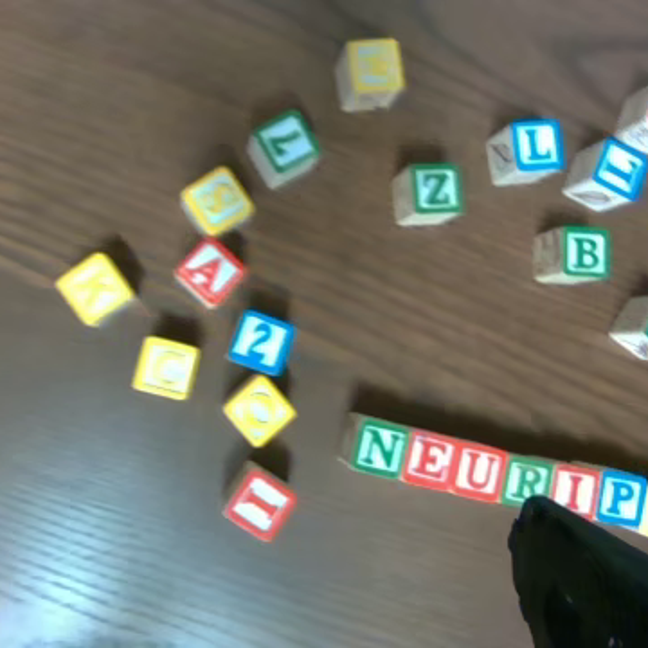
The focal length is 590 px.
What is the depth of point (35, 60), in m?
0.35
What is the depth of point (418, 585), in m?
0.36
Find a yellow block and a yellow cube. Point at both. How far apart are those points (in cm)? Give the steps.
Yellow block: pixel (96, 290), depth ≈ 32.0 cm
Yellow cube: pixel (261, 413), depth ≈ 32.6 cm
Difference across the image ≈ 11.3 cm
Depth difference = 32.6 - 32.0 = 0.6 cm
Distance = √(difference across the image² + depth difference²) = √(11.3² + 0.6²) = 11.3 cm
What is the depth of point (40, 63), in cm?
35.3
